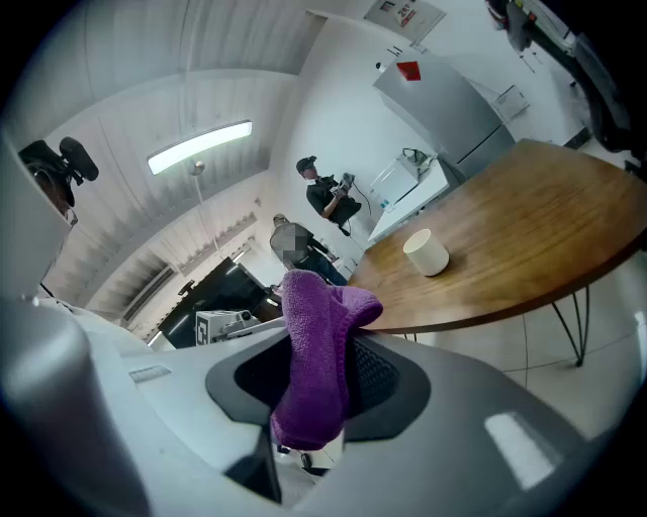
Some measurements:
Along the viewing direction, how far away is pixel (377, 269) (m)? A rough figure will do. approx. 0.66 m
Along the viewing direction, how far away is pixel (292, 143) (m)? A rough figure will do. approx. 2.18 m
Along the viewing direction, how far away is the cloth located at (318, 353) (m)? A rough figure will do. approx. 0.08 m
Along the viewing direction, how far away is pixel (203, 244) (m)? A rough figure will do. approx. 3.19 m
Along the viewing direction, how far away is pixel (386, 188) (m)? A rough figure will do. approx. 1.15 m
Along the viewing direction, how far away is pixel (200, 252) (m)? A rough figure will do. approx. 3.29 m
